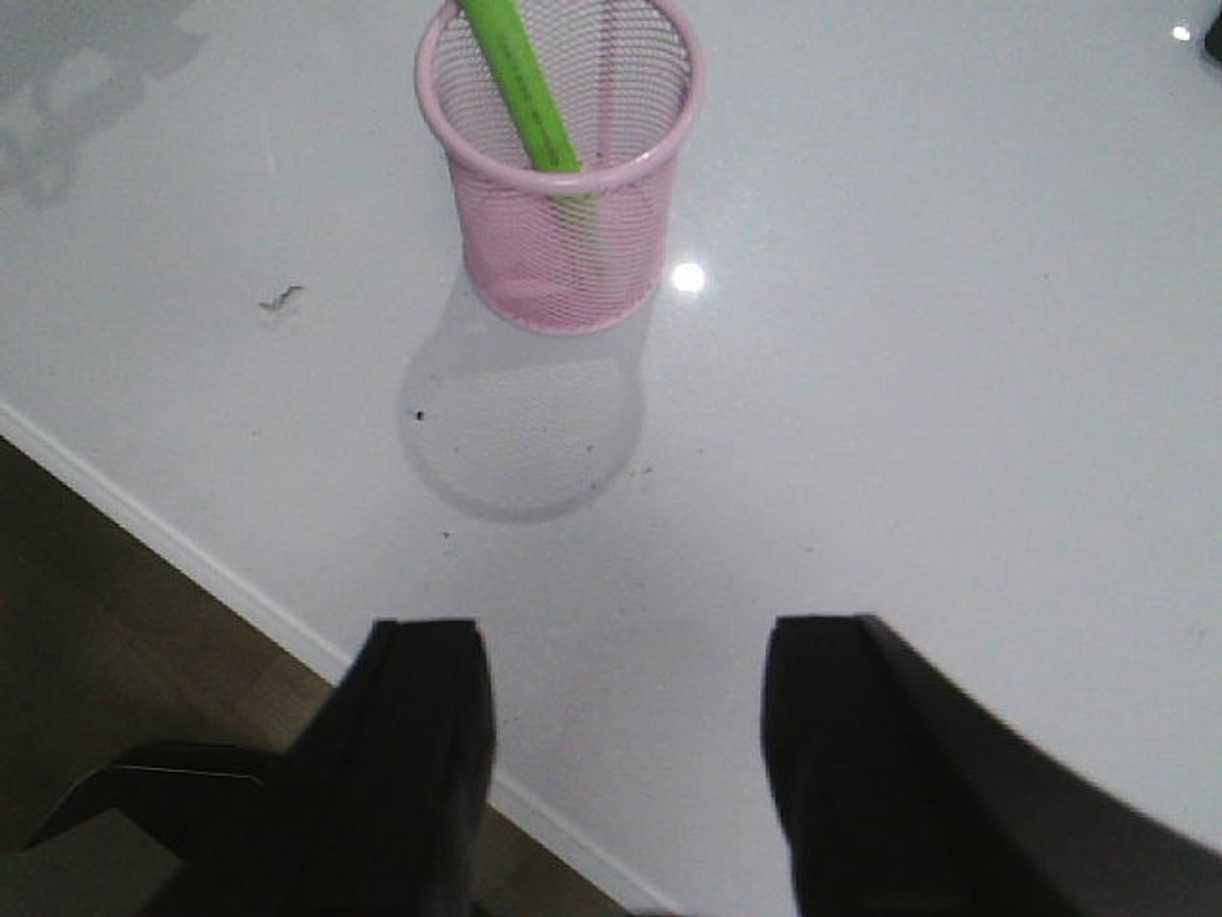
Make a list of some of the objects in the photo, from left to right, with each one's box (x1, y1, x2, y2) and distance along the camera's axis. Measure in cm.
pink mesh pen holder: [416, 0, 705, 334]; 31.6 cm
green pen: [460, 0, 580, 172]; 29.0 cm

